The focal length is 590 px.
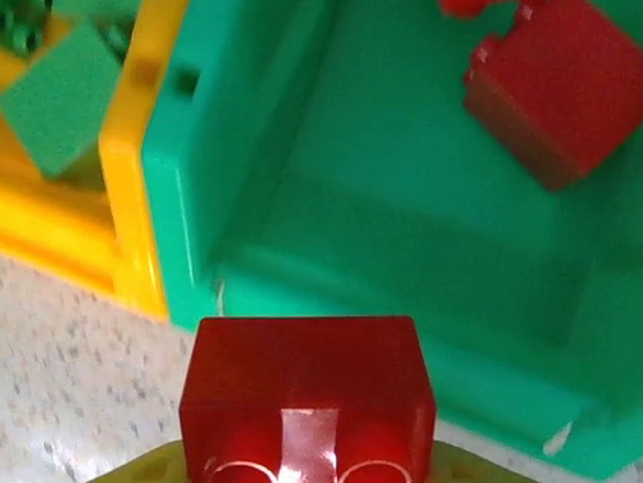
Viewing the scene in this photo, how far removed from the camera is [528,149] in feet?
0.542

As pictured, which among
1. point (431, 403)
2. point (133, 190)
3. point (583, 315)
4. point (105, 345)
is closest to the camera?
point (431, 403)

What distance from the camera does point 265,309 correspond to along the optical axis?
147 mm

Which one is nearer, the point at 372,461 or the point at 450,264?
the point at 372,461

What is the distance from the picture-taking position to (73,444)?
201 millimetres

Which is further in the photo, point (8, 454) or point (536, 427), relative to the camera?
point (8, 454)

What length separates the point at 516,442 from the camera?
150 mm

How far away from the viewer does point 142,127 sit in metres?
0.118

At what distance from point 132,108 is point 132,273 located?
5.0cm

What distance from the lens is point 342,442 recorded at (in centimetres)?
7.6

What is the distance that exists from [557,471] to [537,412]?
1.98 inches

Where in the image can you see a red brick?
(309, 397)

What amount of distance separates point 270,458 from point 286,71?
109 millimetres

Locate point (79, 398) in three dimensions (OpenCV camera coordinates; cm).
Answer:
(-8.4, 5.5, 20.2)

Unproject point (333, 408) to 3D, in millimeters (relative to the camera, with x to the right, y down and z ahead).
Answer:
(1, 21, 74)

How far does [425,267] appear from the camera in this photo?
0.182 meters

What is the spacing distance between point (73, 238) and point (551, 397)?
0.128 metres

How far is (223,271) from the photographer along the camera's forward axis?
148mm
